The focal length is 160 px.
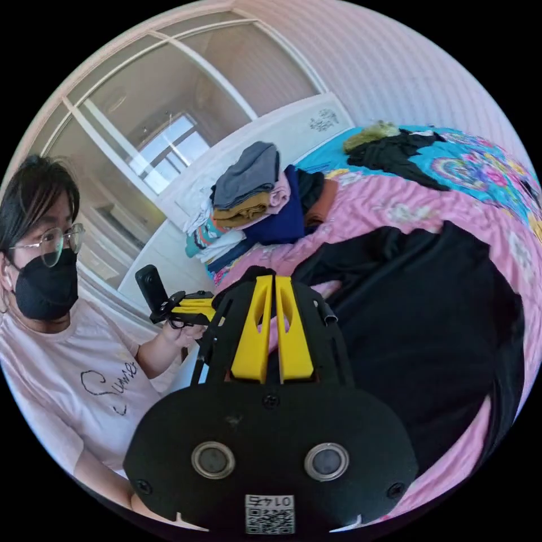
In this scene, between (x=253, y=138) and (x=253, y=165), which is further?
(x=253, y=138)

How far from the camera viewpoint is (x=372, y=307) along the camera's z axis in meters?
0.297

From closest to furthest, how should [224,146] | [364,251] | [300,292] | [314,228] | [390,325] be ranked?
[300,292] < [390,325] < [364,251] < [314,228] < [224,146]

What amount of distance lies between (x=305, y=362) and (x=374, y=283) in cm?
34.7

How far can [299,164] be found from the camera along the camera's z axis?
3.403 feet

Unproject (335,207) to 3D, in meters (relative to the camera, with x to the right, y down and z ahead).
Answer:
(0.257, -0.262, 0.545)

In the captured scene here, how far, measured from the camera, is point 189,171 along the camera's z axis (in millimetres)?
864

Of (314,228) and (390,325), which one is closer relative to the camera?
(390,325)

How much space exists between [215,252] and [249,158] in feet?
1.523

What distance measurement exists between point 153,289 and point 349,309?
0.401 meters

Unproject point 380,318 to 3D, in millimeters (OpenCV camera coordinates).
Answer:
(233, 88, 275)

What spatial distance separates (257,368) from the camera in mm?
60

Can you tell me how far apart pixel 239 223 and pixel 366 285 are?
1.440ft

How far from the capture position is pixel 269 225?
1.725 feet

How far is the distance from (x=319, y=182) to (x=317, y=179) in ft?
0.059

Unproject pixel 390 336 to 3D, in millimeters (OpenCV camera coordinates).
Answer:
(241, 117, 243)

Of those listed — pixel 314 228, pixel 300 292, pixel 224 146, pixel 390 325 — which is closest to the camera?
pixel 300 292

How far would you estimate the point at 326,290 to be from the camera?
0.391 metres

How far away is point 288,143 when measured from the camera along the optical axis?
3.179ft

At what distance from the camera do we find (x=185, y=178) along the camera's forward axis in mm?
878

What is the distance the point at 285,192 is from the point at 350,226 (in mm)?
231

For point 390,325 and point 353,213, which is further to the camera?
point 353,213

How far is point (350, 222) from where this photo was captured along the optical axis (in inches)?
18.17
